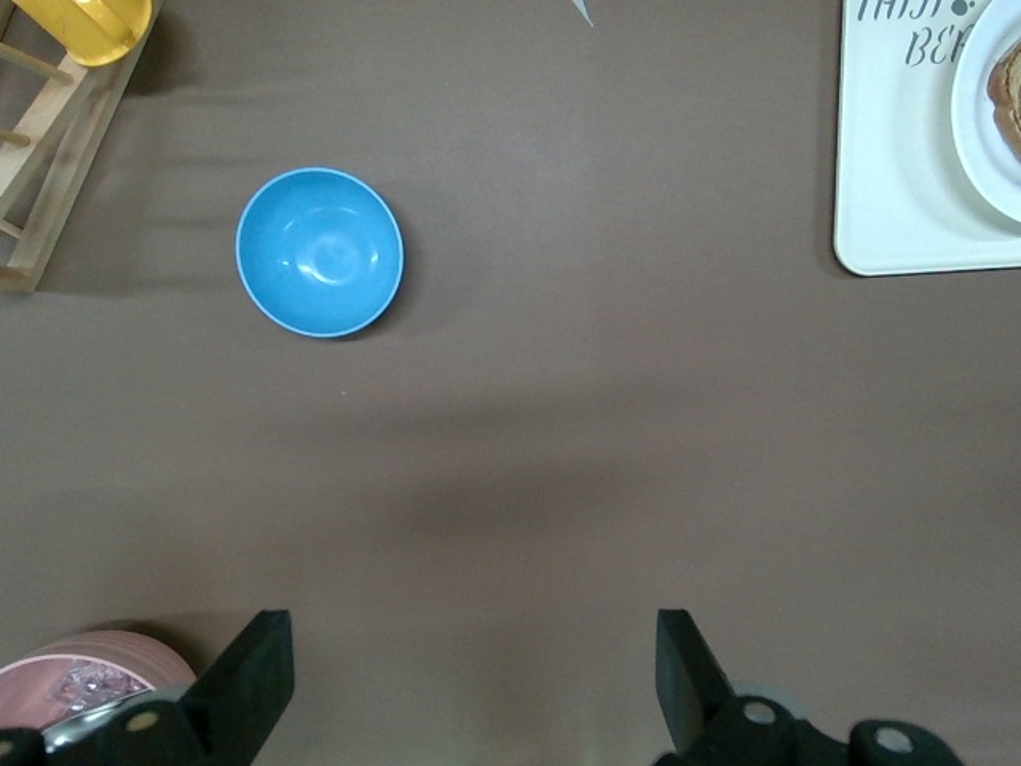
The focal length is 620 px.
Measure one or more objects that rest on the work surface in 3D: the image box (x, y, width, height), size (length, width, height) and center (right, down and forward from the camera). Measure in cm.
blue bowl: [236, 168, 168, 170], [13.4, 13.0, 4.0], [-15.8, -11.0, 53.0] cm

